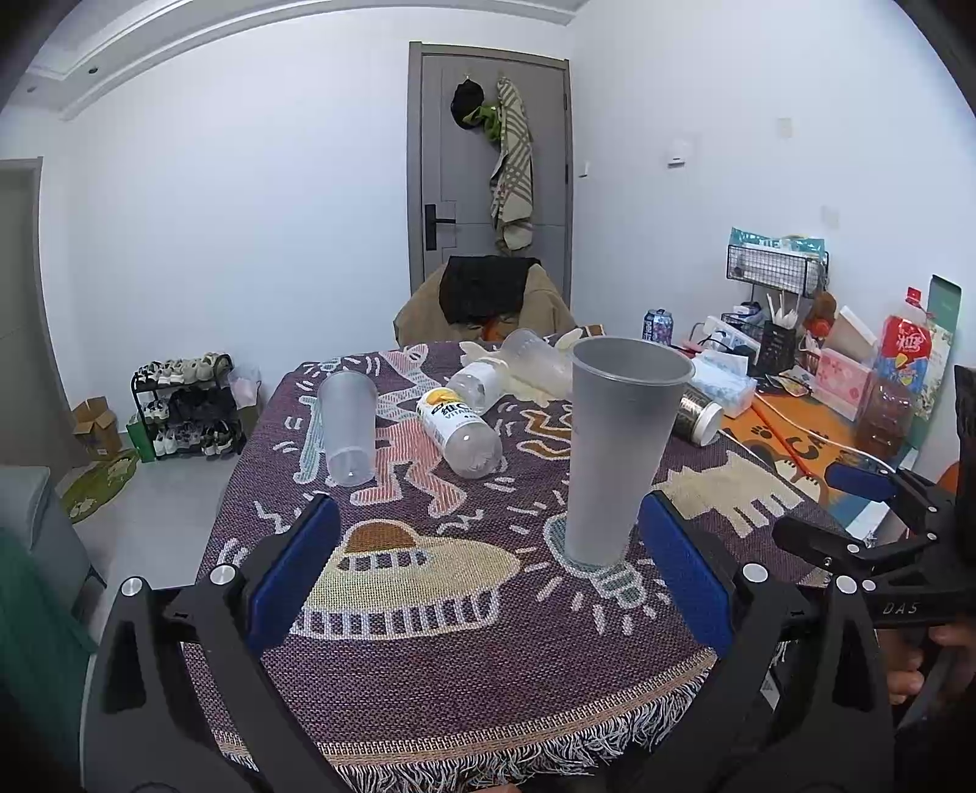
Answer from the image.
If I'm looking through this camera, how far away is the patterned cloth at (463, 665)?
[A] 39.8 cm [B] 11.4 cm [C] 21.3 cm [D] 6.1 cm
[C] 21.3 cm
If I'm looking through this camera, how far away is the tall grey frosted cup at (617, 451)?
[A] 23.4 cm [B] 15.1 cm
[A] 23.4 cm
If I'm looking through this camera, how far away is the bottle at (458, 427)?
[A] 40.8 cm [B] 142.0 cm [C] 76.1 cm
[A] 40.8 cm
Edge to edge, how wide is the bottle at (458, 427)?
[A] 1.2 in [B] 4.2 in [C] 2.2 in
[C] 2.2 in
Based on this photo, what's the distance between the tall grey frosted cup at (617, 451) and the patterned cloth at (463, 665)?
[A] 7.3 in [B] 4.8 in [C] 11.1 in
[A] 7.3 in
